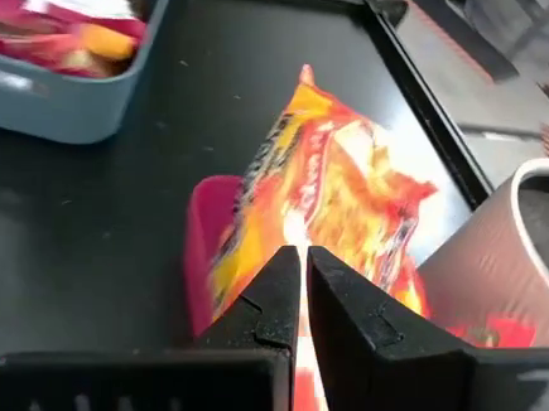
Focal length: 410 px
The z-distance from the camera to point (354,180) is 21.2 cm.
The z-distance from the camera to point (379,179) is 21.3 cm.
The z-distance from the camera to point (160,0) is 31.0 cm.
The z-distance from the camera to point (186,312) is 26.7 cm.
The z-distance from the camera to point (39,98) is 25.8 cm.
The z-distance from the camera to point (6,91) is 25.2 cm.
